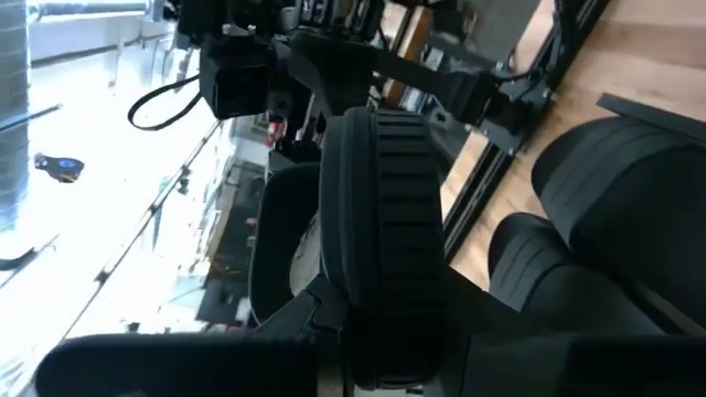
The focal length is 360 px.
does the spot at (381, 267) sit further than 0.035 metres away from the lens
yes

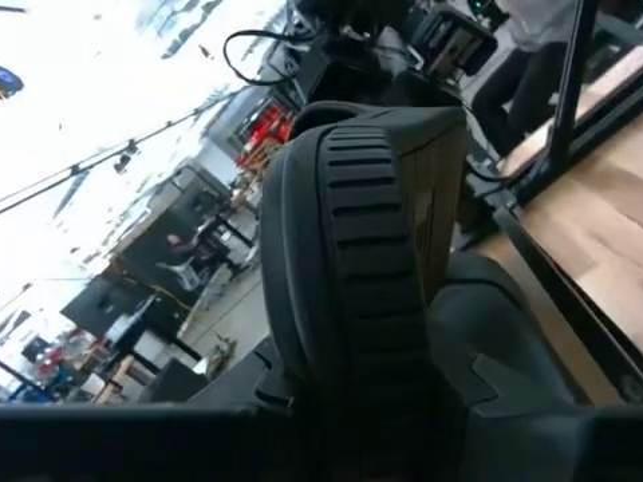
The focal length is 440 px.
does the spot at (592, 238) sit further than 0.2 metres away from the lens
yes

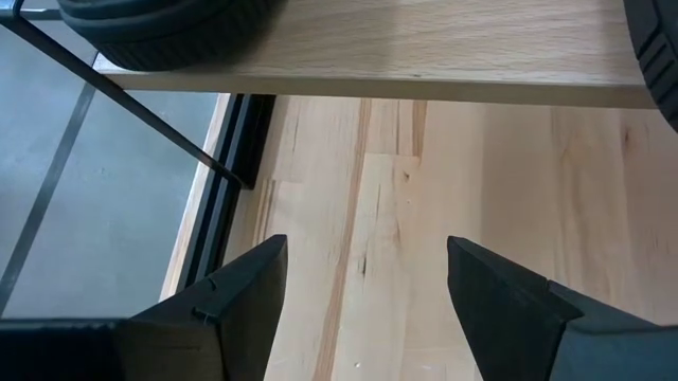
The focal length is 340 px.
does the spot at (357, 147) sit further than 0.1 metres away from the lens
yes

